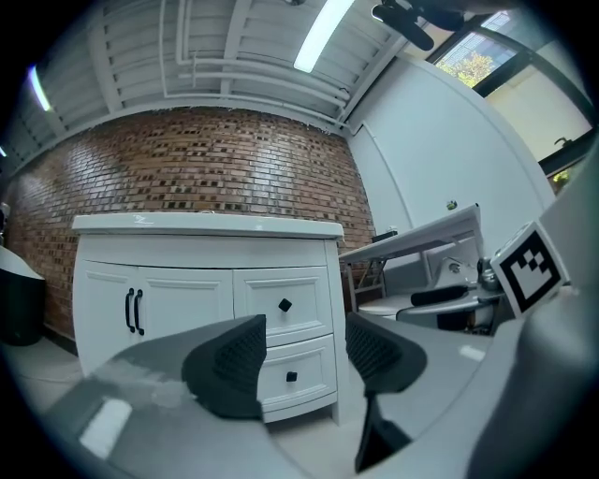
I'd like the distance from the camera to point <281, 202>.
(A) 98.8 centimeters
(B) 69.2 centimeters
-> A
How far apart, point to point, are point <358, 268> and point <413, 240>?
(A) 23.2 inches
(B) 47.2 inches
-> A
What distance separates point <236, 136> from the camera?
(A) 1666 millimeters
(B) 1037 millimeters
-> B
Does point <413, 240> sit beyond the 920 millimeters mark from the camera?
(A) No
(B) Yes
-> A
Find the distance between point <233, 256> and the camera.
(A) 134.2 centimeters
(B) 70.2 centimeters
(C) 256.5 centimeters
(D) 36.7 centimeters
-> D
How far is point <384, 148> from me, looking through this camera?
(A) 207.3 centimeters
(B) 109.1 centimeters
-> B
